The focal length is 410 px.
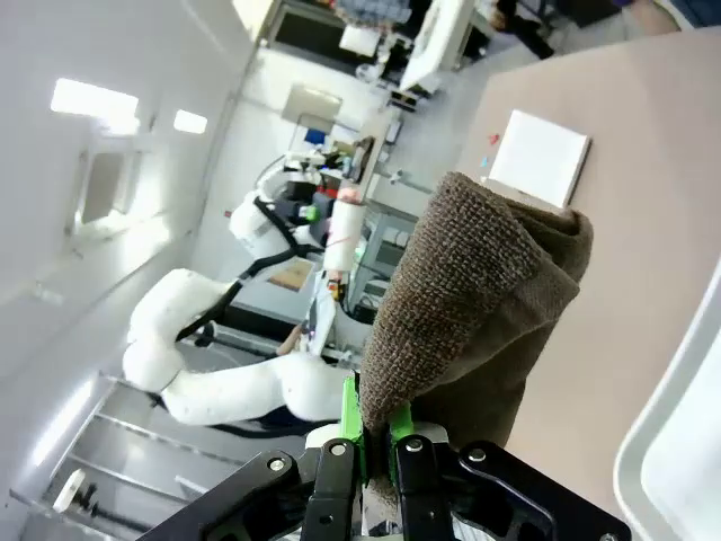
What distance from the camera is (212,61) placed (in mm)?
3792

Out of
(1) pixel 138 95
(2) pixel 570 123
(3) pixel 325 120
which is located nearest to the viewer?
(2) pixel 570 123

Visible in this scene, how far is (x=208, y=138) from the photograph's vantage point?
4.60m

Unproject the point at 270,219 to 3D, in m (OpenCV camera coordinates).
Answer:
(-0.180, -0.121, 0.811)

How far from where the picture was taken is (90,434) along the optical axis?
109.49 inches

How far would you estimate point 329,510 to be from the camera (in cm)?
8.0

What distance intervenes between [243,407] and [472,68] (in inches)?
140.25

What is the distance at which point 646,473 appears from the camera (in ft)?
0.86

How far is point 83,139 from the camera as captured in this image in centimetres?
209.5

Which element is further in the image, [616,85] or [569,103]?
[569,103]

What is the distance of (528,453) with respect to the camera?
1.420ft

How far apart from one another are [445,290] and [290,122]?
5798 millimetres

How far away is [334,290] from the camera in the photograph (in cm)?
248.9

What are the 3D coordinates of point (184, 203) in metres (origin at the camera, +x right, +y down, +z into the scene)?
(-2.049, -0.882, 4.445)

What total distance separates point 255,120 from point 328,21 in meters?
1.72

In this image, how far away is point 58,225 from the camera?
2101 millimetres

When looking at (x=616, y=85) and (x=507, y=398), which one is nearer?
(x=507, y=398)

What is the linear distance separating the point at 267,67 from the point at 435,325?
6.00m

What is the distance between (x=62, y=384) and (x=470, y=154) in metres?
3.19

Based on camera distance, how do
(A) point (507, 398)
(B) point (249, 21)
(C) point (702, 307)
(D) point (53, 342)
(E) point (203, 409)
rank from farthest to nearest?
1. (B) point (249, 21)
2. (D) point (53, 342)
3. (E) point (203, 409)
4. (C) point (702, 307)
5. (A) point (507, 398)

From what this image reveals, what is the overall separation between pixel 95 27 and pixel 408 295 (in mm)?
2683

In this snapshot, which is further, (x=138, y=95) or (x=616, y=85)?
(x=138, y=95)

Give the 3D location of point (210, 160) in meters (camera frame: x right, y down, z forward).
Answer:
(-1.925, -1.519, 4.895)
